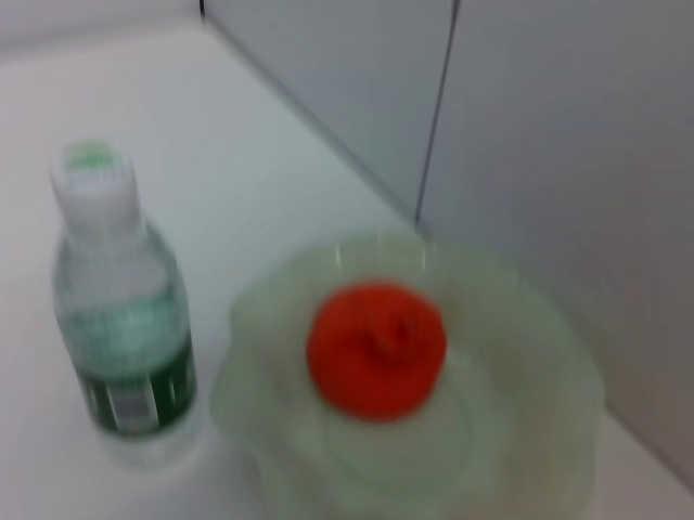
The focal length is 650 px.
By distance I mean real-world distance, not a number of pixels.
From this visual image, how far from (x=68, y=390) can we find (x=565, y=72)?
0.34 meters

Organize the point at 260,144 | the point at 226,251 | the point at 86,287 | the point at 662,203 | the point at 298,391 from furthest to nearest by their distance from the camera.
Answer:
the point at 260,144 > the point at 226,251 > the point at 298,391 > the point at 662,203 > the point at 86,287

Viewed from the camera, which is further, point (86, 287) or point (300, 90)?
point (300, 90)

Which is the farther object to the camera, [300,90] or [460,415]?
[300,90]

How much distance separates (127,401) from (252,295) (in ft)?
0.32

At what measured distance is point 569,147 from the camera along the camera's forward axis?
1.235 ft

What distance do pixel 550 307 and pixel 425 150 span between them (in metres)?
0.16

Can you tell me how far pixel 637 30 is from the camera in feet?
1.04

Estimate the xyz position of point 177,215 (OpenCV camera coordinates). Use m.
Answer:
(-0.141, -0.037, 0.523)

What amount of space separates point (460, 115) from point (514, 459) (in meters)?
0.22

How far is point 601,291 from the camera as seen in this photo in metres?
0.40

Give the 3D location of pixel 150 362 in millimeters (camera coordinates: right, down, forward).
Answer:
(-98, 48, 316)

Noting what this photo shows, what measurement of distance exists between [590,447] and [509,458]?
52mm

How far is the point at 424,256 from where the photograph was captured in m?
0.44

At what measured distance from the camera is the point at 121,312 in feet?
0.97

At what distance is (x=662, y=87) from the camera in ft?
1.04

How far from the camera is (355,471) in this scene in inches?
14.81

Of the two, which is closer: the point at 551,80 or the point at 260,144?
the point at 551,80

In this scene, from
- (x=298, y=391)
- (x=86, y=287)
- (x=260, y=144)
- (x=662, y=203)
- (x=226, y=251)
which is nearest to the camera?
(x=86, y=287)

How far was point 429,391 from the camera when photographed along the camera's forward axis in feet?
1.32

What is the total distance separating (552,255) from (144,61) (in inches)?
18.81

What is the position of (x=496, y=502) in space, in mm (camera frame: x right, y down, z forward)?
(78, 133, 365)

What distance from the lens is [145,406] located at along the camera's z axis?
33.3 centimetres
